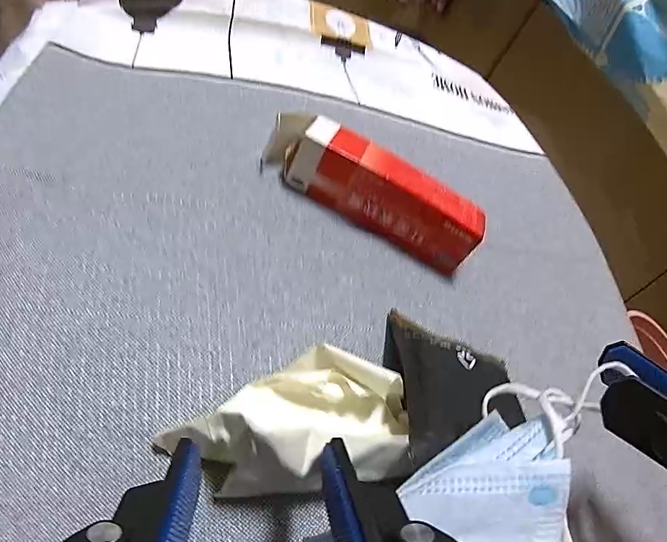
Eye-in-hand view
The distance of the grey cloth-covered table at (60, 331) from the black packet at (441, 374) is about 150 mm.
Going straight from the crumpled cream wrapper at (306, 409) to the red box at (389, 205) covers 122 mm.
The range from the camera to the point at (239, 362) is 163 mm.
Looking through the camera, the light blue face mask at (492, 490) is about 107 mm away.
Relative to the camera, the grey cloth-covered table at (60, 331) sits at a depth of 136 mm.
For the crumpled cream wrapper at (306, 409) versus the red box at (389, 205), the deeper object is the red box.
